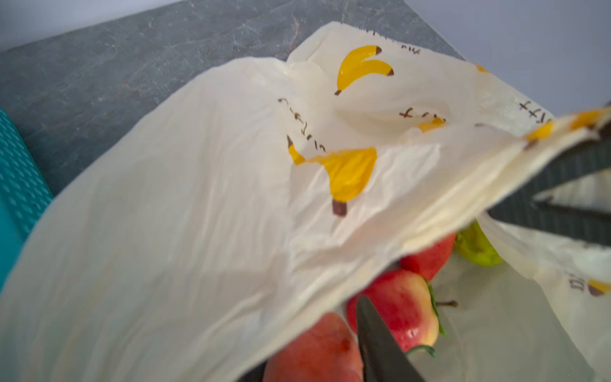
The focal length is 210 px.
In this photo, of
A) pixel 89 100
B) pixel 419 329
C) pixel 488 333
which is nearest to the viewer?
pixel 419 329

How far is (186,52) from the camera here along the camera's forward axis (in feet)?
0.949

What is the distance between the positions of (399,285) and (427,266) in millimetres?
38

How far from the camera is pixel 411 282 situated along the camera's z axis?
0.590 ft

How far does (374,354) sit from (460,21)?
53.7 cm

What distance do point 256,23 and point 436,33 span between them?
1.034 feet

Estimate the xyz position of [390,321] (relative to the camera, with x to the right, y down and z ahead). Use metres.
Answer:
(0.064, 0.098, 0.169)

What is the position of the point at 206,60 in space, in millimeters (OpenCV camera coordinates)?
(-139, -161, 289)

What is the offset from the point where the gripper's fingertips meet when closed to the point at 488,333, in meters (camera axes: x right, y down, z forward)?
(0.185, 0.089, 0.126)

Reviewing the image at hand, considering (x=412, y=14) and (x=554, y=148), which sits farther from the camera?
(x=412, y=14)

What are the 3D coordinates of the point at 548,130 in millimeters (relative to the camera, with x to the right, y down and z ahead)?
(68, -15, 61)

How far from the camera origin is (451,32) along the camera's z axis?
1.334ft

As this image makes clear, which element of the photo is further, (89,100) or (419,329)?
(89,100)

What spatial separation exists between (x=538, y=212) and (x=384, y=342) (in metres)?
0.072

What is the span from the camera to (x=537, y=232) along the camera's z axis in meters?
0.087

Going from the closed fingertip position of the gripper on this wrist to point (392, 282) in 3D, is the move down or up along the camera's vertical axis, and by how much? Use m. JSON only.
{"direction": "down", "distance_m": 0.024}

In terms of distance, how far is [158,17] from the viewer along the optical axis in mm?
303

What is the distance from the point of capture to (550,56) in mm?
336

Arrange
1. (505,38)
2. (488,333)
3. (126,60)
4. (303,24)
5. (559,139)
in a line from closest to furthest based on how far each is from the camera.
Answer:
(559,139), (488,333), (126,60), (303,24), (505,38)

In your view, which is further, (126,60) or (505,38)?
(505,38)

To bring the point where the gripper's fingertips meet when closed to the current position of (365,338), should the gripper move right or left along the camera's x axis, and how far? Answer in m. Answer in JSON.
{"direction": "right", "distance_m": 0.020}

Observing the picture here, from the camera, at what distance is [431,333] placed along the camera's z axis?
16.8 centimetres

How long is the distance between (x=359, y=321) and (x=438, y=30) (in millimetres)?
523

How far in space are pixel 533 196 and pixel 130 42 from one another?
41.8 cm

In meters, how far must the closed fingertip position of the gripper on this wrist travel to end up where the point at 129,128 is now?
0.274

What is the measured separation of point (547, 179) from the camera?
7.1cm

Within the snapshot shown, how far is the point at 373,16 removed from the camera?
375 mm
